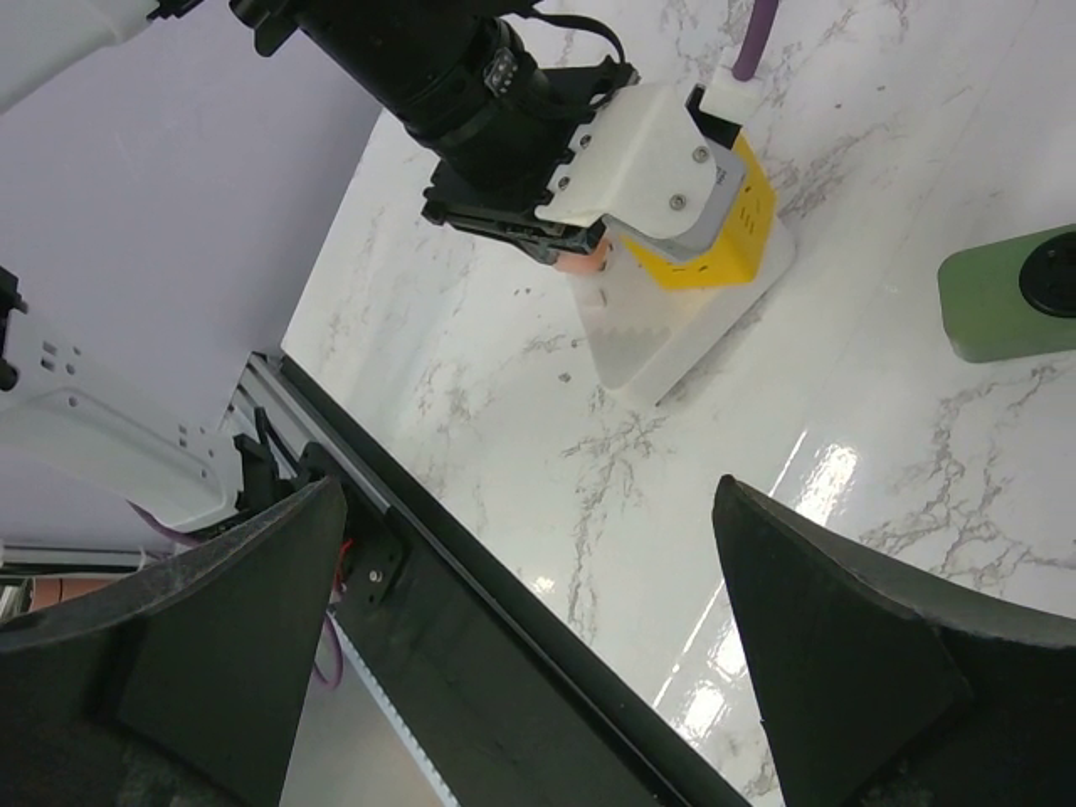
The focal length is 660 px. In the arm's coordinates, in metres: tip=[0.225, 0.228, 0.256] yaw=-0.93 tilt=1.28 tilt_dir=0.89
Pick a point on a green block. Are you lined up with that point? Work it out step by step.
Green block: pixel (992, 327)
Going straight down, the gripper lands at: (845, 564)
Offset right in the picture ≈ 0.083 m
Offset up in the picture ≈ 0.091 m
Picture right, in the arm's axes = (cos(yaw), sin(yaw)) = (cos(-0.93), sin(-0.93)) = (0.598, -0.802)
Picture up, in the arm's axes = (-sin(yaw), cos(yaw)) = (0.802, 0.598)
Move = offset right · picture right + offset up · picture up = 0.083 · (0.598, -0.802) + 0.091 · (0.802, 0.598) = (0.123, -0.012) m
Target = tip + move = (0.225, 0.228) + (0.123, -0.012) = (0.348, 0.216) m
Distance to move = √(0.123² + (-0.012)²) = 0.124 m
Lined up (within 0.02 m)? 0.124 ≥ 0.02, so no
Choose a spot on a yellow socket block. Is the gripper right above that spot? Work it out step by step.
Yellow socket block: pixel (733, 259)
Going straight down, the gripper lands at: (845, 564)
Offset right in the picture ≈ -0.014 m
Offset up in the picture ≈ 0.147 m
Picture right, in the arm's axes = (cos(yaw), sin(yaw)) = (cos(-0.93), sin(-0.93)) = (0.598, -0.802)
Picture up, in the arm's axes = (-sin(yaw), cos(yaw)) = (0.802, 0.598)
Move = offset right · picture right + offset up · picture up = -0.014 · (0.598, -0.802) + 0.147 · (0.802, 0.598) = (0.110, 0.099) m
Target = tip + move = (0.225, 0.228) + (0.110, 0.099) = (0.335, 0.327) m
Distance to move = √(0.110² + 0.099²) = 0.148 m
Lined up (within 0.02 m)? 0.148 ≥ 0.02, so no
